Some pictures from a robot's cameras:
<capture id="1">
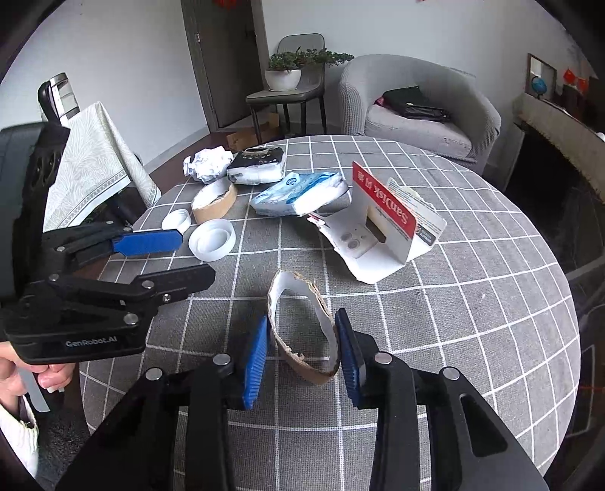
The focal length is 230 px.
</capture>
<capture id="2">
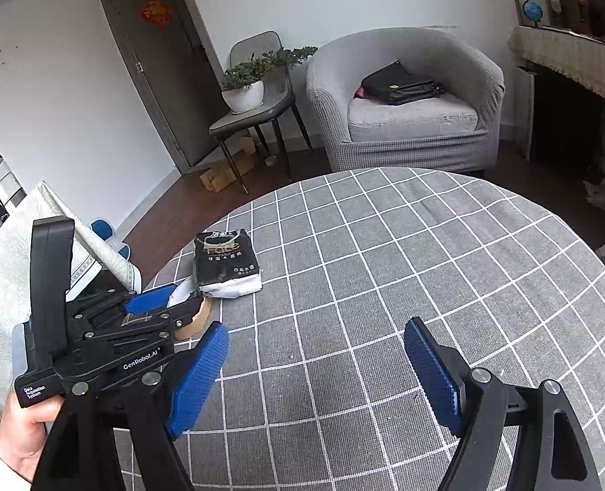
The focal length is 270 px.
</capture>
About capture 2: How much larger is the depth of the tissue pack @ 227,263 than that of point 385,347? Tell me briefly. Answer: Something like 68 millimetres.
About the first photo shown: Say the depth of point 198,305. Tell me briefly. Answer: 149 millimetres or so.
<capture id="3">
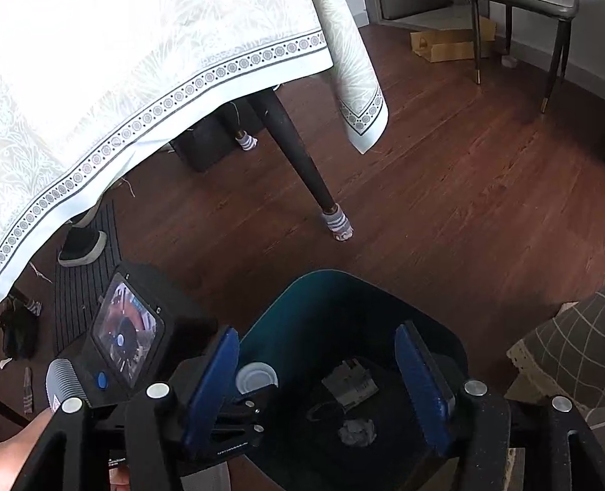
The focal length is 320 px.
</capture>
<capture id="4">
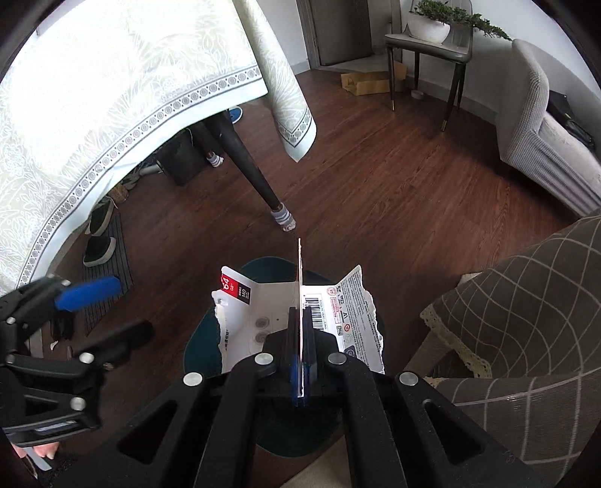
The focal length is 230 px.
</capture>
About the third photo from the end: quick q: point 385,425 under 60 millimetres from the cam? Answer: no
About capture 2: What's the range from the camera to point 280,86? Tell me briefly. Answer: Somewhere near 1294 millimetres.
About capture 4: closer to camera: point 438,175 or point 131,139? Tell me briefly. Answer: Point 131,139, I think.
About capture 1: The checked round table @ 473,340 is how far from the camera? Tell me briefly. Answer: The depth is 111 millimetres.
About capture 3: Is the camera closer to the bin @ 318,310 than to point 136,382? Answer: no
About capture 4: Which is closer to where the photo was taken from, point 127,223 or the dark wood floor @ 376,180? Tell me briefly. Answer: The dark wood floor @ 376,180, by the look of it.
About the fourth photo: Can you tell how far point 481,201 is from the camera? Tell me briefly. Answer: Point 481,201 sits about 622 millimetres away.
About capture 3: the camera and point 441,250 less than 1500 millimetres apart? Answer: yes
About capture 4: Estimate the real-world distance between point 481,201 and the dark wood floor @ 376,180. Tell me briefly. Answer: Looks like 409 millimetres.
